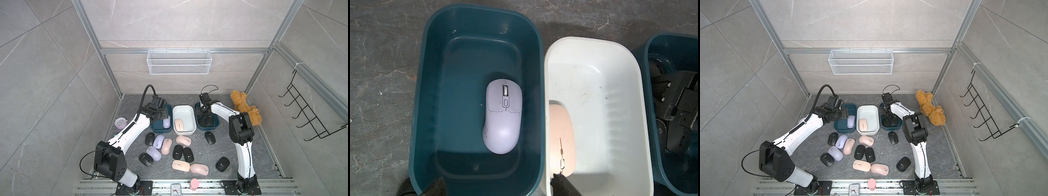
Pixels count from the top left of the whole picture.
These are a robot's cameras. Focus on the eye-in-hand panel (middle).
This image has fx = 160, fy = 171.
The separation between the fingertips and the lavender mouse @ (x=503, y=118) measures 6 inches.
The separation between the fingertips and the white box @ (x=643, y=107) measures 10 inches.
The separation between the fingertips and the pink mouse @ (x=561, y=133) measures 8 inches.
